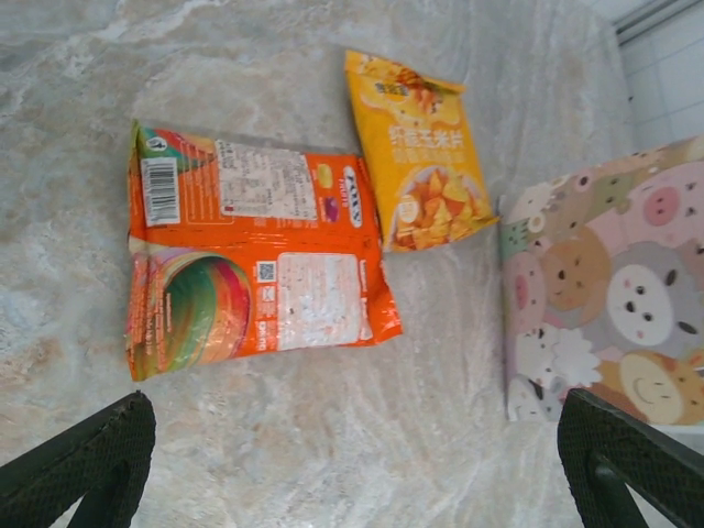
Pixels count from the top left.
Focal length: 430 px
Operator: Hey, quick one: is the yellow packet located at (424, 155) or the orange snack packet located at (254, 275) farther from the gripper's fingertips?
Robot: The yellow packet
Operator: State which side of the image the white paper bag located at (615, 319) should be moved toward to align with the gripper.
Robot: Left
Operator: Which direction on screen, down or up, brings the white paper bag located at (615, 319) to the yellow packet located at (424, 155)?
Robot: Up
